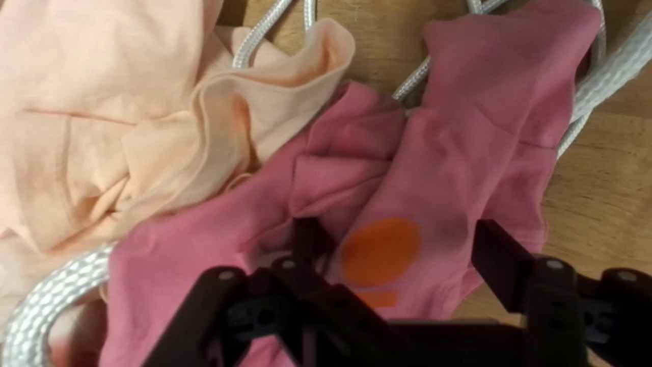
Query: distance camera the spot at column 255, row 44
(Unit: millimeters) Digits only.
Result: 191
Query: distance camera the spot at column 140, row 96
(Unit: millimeters) Digits only.
Result: 174
Query: distance camera the spot at column 189, row 214
(Unit: millimeters) Digits only.
Result: 145
Query: distance camera the spot at column 267, row 144
(Unit: millimeters) Digits only.
Result: 158
Query: distance camera the spot at column 232, row 185
(Unit: millimeters) Digits only.
Result: 159
Query: distance camera the spot at column 173, row 285
(Unit: millimeters) Digits only.
Result: 144
Query: distance the spot at column 255, row 44 and the spot at column 267, row 144
(Unit: millimeters) Digits only.
Result: 65
